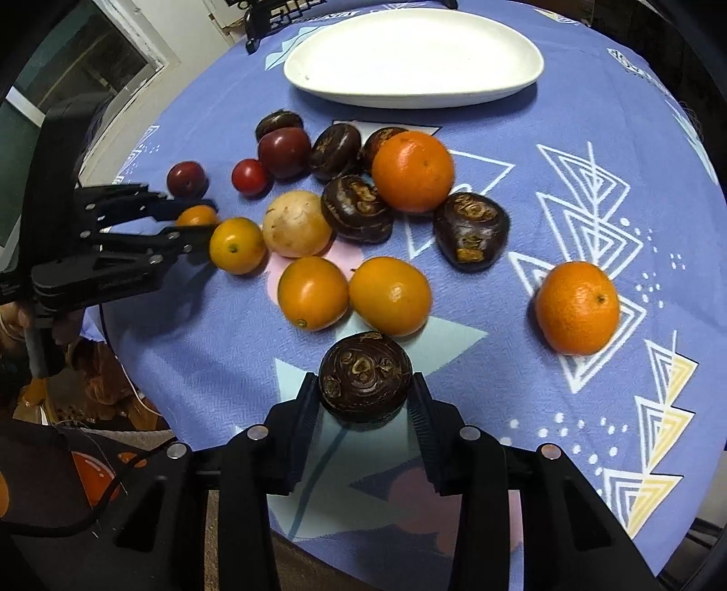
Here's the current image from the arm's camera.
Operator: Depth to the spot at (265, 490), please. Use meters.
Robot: About 0.060 m from the camera.
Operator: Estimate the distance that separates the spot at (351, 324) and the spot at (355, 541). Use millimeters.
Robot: roughly 125 mm
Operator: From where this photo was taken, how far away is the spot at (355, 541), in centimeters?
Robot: The camera is 11.5 cm from the spot at (355, 541).
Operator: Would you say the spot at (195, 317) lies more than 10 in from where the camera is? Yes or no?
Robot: no
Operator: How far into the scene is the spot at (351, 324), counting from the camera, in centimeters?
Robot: I'd estimate 14.9 cm.
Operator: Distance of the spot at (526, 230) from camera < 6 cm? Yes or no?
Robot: no
